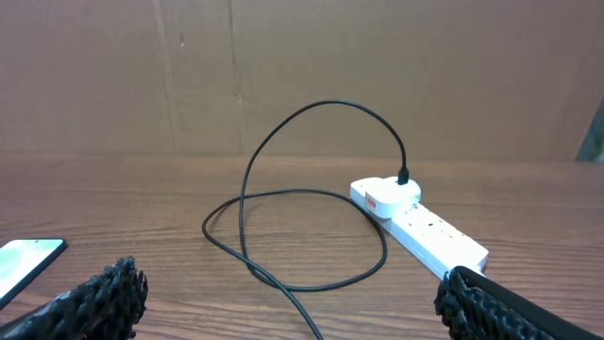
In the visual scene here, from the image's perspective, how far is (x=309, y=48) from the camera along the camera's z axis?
0.559 metres

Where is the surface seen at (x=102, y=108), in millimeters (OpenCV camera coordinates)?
(-415, -128, 641)

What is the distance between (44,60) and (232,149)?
411 millimetres

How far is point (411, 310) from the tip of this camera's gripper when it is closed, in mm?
254

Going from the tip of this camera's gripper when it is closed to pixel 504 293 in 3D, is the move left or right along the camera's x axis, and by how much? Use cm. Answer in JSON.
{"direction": "right", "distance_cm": 5.0}

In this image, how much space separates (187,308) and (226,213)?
0.545 feet

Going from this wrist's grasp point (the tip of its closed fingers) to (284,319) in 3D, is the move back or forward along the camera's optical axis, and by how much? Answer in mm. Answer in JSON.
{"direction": "forward", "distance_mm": 197}

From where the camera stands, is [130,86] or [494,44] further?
[130,86]

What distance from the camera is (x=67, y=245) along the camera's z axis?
1.296 ft

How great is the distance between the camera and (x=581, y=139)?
0.582 metres

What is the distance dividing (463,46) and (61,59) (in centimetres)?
76.6

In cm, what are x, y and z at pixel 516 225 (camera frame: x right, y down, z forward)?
(29.9, 7.7, 41.7)

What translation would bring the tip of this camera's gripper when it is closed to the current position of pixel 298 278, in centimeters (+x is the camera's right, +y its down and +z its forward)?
(0.0, 8.6, 24.5)

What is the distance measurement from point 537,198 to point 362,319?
377 millimetres

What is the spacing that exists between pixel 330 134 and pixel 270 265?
33.7cm

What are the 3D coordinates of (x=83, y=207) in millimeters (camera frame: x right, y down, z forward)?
(-340, 60, 478)

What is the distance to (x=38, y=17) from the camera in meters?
0.575

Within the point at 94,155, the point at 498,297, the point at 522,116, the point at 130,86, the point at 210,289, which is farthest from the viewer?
the point at 94,155

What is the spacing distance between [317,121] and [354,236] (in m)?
0.282

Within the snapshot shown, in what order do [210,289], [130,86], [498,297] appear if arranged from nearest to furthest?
1. [498,297]
2. [210,289]
3. [130,86]

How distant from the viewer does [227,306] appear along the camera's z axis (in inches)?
12.06

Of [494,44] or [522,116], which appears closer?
[494,44]

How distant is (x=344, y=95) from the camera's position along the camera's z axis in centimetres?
58.8

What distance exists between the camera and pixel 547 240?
388mm

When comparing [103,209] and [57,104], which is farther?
[57,104]

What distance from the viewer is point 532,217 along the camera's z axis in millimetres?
432

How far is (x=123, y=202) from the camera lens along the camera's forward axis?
0.490 metres
